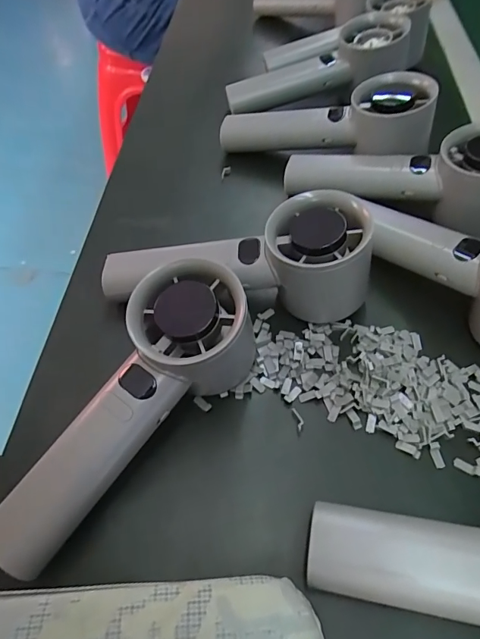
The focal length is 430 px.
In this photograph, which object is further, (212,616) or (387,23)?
(387,23)

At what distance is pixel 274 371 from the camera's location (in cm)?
24.8

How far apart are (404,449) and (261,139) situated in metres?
0.257

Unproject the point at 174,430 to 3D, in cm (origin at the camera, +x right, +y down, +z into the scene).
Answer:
(-3.5, 6.0, 23.0)

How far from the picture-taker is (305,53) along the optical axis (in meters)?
0.396

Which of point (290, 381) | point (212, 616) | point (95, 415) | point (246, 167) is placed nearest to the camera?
point (212, 616)

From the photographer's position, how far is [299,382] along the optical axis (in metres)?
0.242

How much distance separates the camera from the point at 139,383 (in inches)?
8.04

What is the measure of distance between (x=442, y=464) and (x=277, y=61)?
0.372 metres

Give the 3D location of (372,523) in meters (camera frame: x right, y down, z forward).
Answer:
(0.056, 0.086, 0.180)

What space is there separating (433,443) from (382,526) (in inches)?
2.41

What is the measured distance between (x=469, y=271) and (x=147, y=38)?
0.945 meters

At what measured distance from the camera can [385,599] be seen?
170 mm

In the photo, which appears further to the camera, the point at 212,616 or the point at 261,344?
the point at 261,344

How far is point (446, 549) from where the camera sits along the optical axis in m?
0.169

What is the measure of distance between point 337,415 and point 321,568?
0.077 meters

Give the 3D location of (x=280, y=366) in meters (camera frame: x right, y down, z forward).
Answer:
(0.024, 0.027, 0.249)

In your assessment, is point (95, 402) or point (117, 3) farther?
point (117, 3)

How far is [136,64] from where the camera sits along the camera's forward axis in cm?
100.1

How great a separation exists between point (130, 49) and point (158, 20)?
110mm

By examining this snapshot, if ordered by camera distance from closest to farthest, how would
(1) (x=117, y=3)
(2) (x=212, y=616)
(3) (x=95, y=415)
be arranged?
(2) (x=212, y=616) < (3) (x=95, y=415) < (1) (x=117, y=3)

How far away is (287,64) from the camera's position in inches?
15.58

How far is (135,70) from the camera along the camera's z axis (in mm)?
1028
